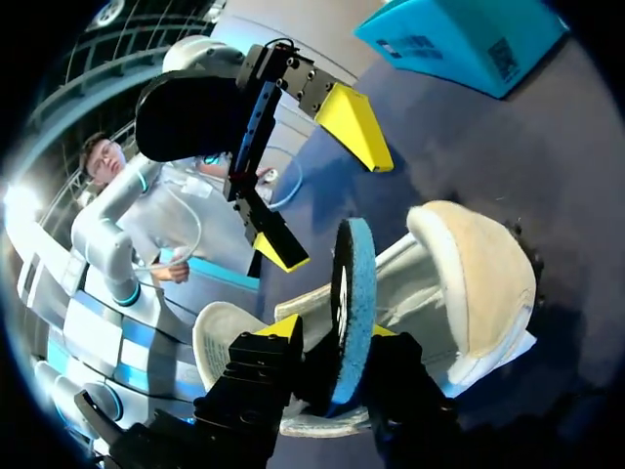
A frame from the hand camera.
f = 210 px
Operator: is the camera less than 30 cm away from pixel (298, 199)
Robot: nope
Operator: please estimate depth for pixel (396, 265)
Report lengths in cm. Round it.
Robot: about 11 cm
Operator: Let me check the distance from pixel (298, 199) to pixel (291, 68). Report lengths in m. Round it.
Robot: about 0.45 m
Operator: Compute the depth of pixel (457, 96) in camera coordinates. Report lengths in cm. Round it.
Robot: about 18 cm
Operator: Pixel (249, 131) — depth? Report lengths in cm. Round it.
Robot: about 13 cm
